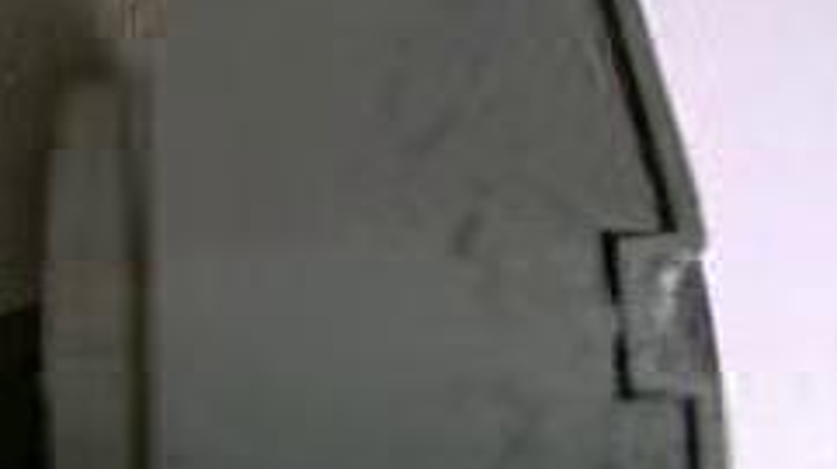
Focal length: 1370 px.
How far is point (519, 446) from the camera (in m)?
0.072
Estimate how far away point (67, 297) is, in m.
0.077
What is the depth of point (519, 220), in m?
0.077
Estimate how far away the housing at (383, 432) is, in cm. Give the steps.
True size ≈ 3.6 cm
Edge pixels: (60, 432), (720, 432)
Apparent size = 720 - 60 = 660 px
Distance from the camera = focal length * true size / apparent size = 1370 * 3.6 / 660 = 7.5 cm
